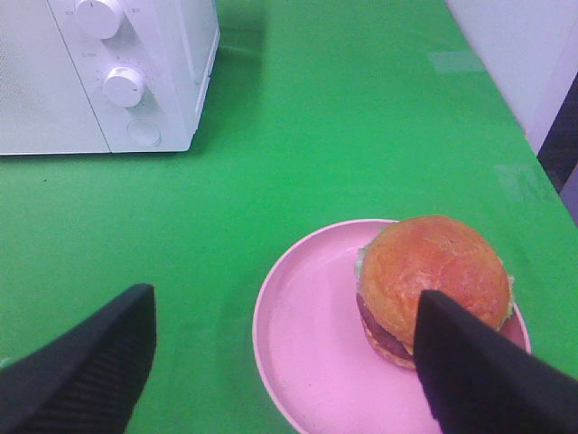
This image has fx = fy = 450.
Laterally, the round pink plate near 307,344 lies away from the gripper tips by 19 millimeters to the right.
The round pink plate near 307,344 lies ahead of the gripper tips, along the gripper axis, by 205 millimeters.
